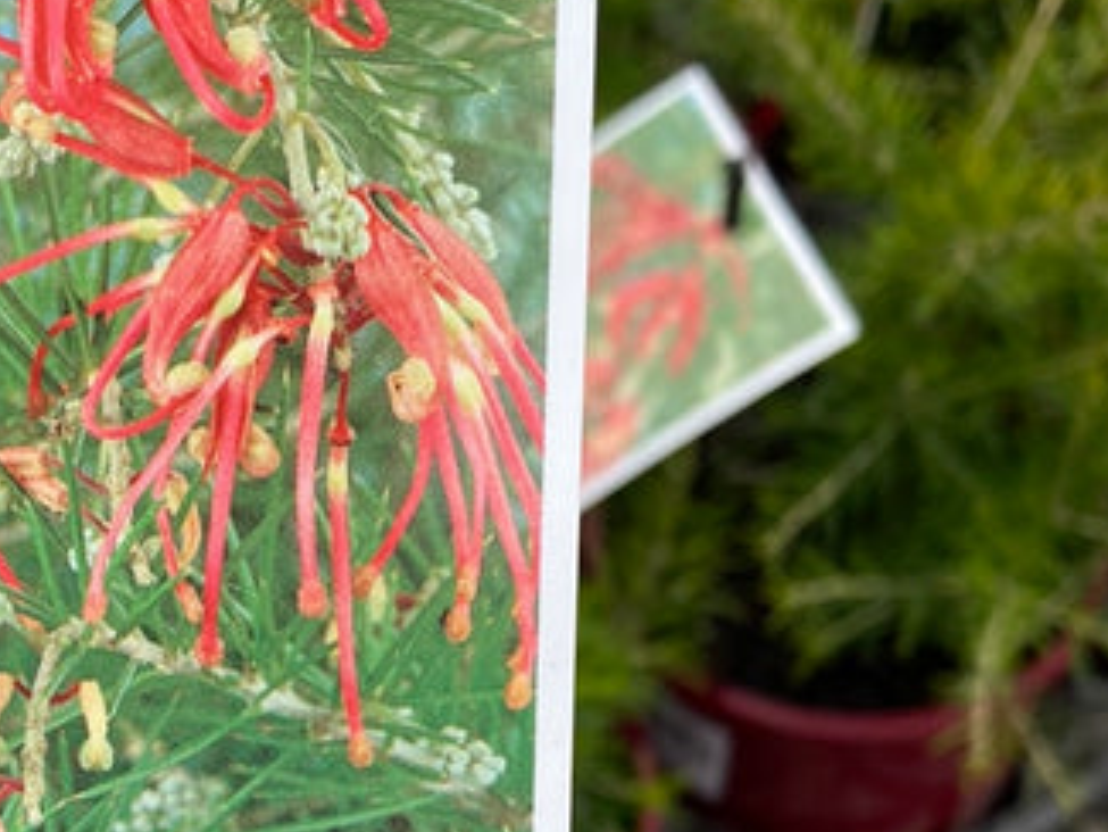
Estimate depth: the terracotta colored pot @ (833, 785). Answer: The camera sees the terracotta colored pot @ (833, 785) at a depth of 113.5 cm.
